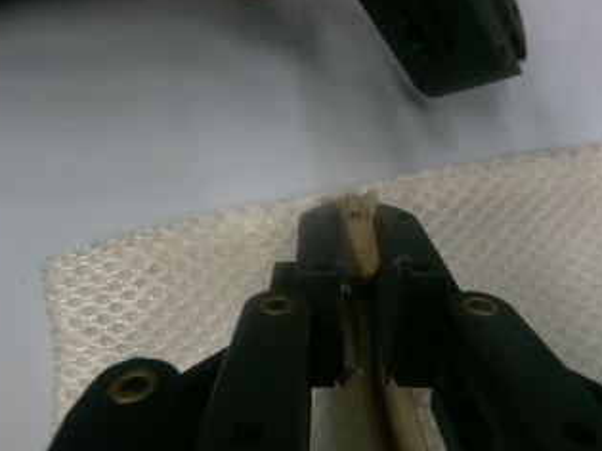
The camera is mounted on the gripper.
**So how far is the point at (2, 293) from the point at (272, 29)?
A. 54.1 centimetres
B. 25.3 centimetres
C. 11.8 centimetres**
C.

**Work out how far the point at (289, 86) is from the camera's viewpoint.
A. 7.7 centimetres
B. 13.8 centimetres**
B.

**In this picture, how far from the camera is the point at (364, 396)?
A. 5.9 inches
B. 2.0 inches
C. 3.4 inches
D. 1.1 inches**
C.

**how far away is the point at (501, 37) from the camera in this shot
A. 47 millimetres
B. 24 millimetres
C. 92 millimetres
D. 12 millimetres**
C.

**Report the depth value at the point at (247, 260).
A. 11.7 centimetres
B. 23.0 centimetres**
A.

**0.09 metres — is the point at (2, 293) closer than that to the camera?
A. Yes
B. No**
B.

